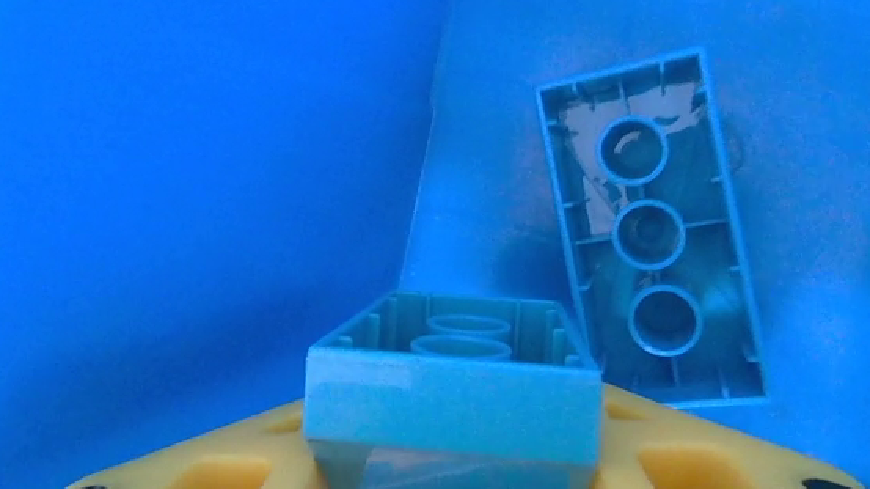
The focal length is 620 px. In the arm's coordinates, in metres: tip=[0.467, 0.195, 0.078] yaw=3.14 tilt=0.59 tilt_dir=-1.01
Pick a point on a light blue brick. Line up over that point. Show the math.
Light blue brick: at (453, 404)
Spot straight below the gripper: (453, 417)
Error right in the image ≈ 0.010 m
Error up in the image ≈ 0.011 m
Image right, in the arm's axes = (cos(yaw), sin(yaw)) = (cos(3.14), sin(3.14)) = (-1.000, 0.002)
Image up, in the arm's axes = (-sin(yaw), cos(yaw)) = (-0.002, -1.000)
Move = error right × image right + error up × image up = 0.010 × (-1.000, 0.002) + 0.011 × (-0.002, -1.000) = (-0.010, -0.011) m
Goal = tip + move = (0.467, 0.195) + (-0.010, -0.011) = (0.457, 0.184) m
Length of the move = √((-0.010)² + (-0.011)²) = 0.015 m
Already lined up (within 0.02 m)? 0.015 < 0.02, so yes
